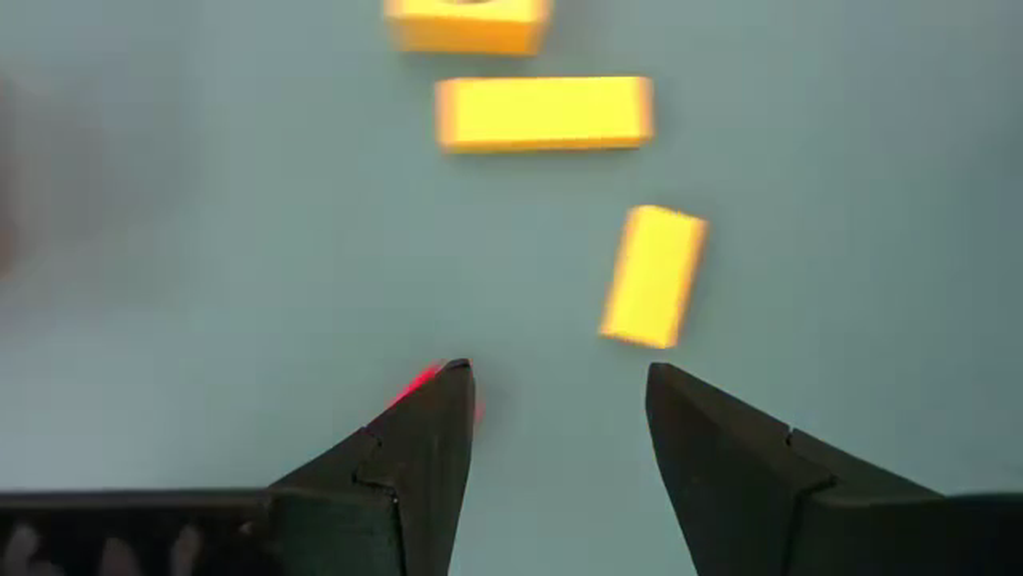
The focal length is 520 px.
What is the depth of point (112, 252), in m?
0.222
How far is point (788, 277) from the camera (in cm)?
25.3
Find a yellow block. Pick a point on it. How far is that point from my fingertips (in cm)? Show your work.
Where the fingertips would meet: pixel (564, 383), depth ≈ 11.0 cm
Yellow block: pixel (502, 114), depth ≈ 22.6 cm
Forward = object depth - fingertip depth = 22.6 - 11.0 = 11.6 cm
Right of the fingertips ≈ -1.6 cm
Down from the fingertips ≈ -9.7 cm
Straight-line distance = sqrt(forward^2 + right^2 + down^2) = sqrt(11.6^2 + (-1.6)^2 + (-9.7)^2) = 15.2 cm
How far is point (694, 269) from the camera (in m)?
0.248
